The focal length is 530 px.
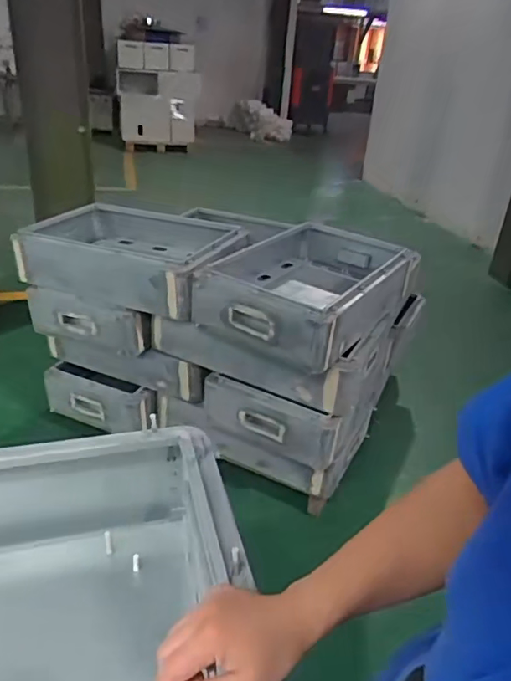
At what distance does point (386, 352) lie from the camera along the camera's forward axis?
177.8cm

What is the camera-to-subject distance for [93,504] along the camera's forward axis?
67.6 centimetres

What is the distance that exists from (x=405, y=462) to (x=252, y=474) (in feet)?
1.76

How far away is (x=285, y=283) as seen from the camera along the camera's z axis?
170.7 centimetres

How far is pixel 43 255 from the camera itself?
158.0 cm

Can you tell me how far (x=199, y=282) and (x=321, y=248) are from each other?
0.60 meters

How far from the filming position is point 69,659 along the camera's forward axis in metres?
0.52

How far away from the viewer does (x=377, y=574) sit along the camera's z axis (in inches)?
15.65

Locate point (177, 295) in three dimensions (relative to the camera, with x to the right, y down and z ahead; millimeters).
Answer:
(-211, -121, 1434)

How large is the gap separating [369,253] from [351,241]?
0.10m

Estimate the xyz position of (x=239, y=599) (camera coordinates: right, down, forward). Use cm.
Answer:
(-1.2, 18.7, 38.4)

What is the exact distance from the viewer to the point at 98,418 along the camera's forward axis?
1.84m

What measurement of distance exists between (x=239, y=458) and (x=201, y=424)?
161mm

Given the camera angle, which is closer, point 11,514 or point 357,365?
point 11,514

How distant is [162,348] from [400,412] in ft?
3.48

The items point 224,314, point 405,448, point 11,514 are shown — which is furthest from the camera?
point 405,448

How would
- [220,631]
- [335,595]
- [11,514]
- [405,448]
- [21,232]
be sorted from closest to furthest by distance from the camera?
[220,631]
[335,595]
[11,514]
[21,232]
[405,448]

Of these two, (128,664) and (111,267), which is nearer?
(128,664)

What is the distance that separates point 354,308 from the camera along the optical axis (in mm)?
1385

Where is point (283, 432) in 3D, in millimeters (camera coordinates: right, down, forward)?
(77, 252, 1462)

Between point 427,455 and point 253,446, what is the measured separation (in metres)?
0.69

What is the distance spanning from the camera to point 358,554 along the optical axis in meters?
0.41

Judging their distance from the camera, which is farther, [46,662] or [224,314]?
[224,314]
